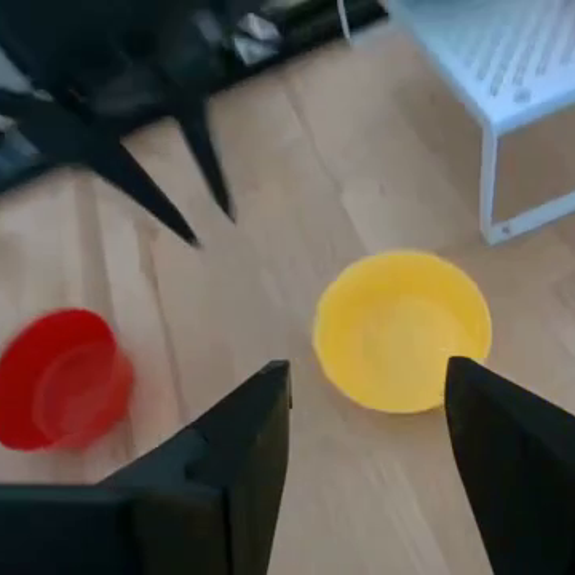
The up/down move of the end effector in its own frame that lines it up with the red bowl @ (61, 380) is 17.6 cm down.
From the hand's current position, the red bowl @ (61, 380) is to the left.
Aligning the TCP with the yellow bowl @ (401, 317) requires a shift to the right.
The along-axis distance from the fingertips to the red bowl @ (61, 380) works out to 29.8 cm.
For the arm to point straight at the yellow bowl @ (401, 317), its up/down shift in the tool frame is 10.2 cm down.
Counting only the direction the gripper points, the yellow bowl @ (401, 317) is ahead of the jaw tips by 26.8 cm.
